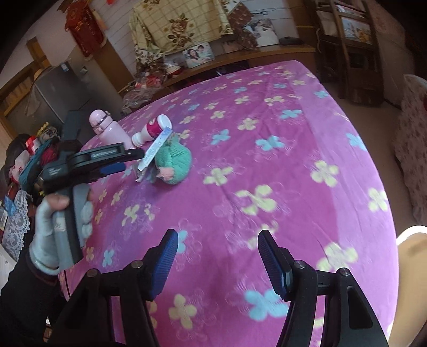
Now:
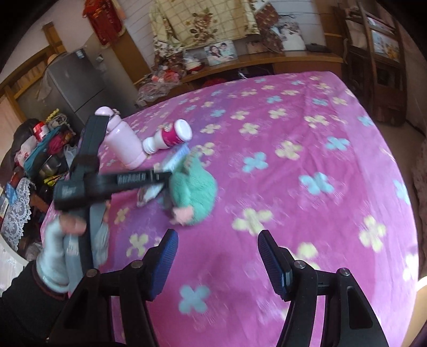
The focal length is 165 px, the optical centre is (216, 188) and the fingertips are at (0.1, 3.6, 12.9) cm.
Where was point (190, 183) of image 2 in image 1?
[171, 151]
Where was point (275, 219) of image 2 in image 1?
[235, 171]
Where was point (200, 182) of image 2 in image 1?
[179, 151]
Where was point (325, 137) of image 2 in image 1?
[280, 111]
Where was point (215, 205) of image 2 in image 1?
[190, 170]
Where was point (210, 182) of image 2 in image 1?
[186, 151]
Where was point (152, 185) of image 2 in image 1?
[139, 163]
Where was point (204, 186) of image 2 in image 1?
[182, 154]
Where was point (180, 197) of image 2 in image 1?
[163, 161]
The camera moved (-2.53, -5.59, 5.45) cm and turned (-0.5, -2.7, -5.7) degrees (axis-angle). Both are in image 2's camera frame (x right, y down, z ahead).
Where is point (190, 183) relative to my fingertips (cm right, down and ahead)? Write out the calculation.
Match in image 1: (171, 151)
Lens distortion: small
With the camera's turn undone = (171, 151) rotated by (0.5, 2.7, 5.7) degrees = (183, 146)
Disparity in y = 146 − 183 = -37 px
Pixels from centre = 146 − 188 = -42 px
Depth = (focal length × move down − pixels from centre × move ahead) ÷ disparity = (165 × (-5.59) − (-42) × 5.45) ÷ (-37) = (-922.35 − (-228.9)) ÷ (-37) = -693.45 ÷ (-37) = 18.7 cm
Right of the camera = (x − centre x) × depth ÷ focal length = (190 − 216) × 18.7 ÷ 165 = -2.9 cm
Down from the camera = (y − centre y) × depth ÷ focal length = (183 − 188) × 18.7 ÷ 165 = -0.6 cm
From the fingertips = (right, down, depth) − fingertips = (-2.9, -0.6, 18.7) − (0.1, 3.6, 12.9) = (-3.0, -4.2, 5.8) cm
Is that point where the fingertips would close? no
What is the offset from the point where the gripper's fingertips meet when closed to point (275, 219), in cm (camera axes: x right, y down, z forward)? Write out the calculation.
Match in image 1: (235, 171)
Lens distortion: small
With the camera's turn undone = (235, 171) rotated by (0.5, 2.7, 5.7) degrees = (245, 172)
Disparity in y = 172 − 219 = -47 px
Pixels from centre = 172 − 188 = -16 px
Depth = (focal length × move down − pixels from centre × move ahead) ÷ disparity = (165 × (-5.59) − (-16) × 5.45) ÷ (-47) = (-922.35 − (-87.2)) ÷ (-47) = -835.15 ÷ (-47) = 17.8 cm
Right of the camera ≈ 6.8 cm
Down from the camera ≈ 3.5 cm
From the fingertips = (right, down, depth) − fingertips = (6.8, 3.5, 17.8) − (0.1, 3.6, 12.9) = (6.7, -0.1, 4.9) cm
Is that point where the fingertips would close? no
